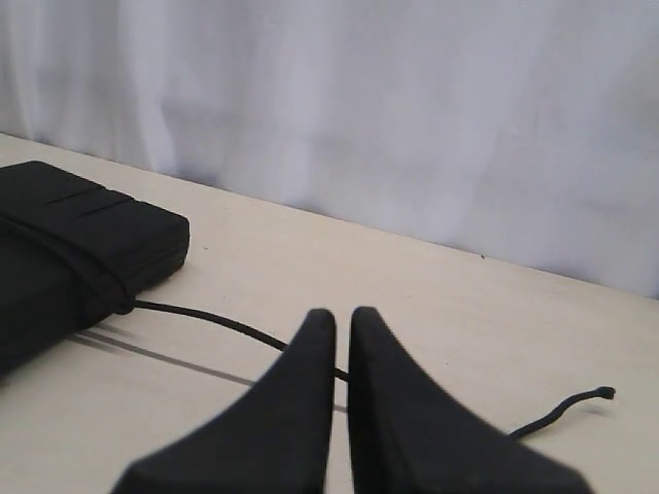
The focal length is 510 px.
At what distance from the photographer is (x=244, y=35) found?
67.4 centimetres

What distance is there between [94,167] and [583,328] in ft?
2.269

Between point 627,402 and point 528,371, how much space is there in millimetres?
94

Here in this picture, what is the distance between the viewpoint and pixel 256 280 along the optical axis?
1.811 ft

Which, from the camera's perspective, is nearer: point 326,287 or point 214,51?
point 326,287

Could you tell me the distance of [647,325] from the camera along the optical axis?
2.132 ft

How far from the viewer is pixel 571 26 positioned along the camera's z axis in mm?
602

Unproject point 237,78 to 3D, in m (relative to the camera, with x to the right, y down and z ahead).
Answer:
(-0.126, -0.203, 0.700)

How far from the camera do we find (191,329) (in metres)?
0.454

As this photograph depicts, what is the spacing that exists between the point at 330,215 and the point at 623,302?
42.1cm

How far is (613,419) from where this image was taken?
46.6cm

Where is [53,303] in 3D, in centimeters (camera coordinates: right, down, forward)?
(-20.3, 5.6, 37.7)

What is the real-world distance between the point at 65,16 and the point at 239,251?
0.423m

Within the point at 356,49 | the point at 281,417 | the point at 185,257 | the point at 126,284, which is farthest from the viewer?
the point at 356,49

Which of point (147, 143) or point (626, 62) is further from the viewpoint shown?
point (147, 143)

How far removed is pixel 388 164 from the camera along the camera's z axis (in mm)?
711

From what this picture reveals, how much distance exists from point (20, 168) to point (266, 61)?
32.3cm

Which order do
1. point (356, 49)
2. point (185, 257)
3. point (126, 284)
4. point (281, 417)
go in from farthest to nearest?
point (356, 49)
point (185, 257)
point (126, 284)
point (281, 417)

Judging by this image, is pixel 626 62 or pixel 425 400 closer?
pixel 425 400

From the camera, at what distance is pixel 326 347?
0.100m

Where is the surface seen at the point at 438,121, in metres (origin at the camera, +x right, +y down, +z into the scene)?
(0.145, -0.139, 0.675)

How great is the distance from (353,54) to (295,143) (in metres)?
0.147

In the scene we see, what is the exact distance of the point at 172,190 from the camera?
0.725 m
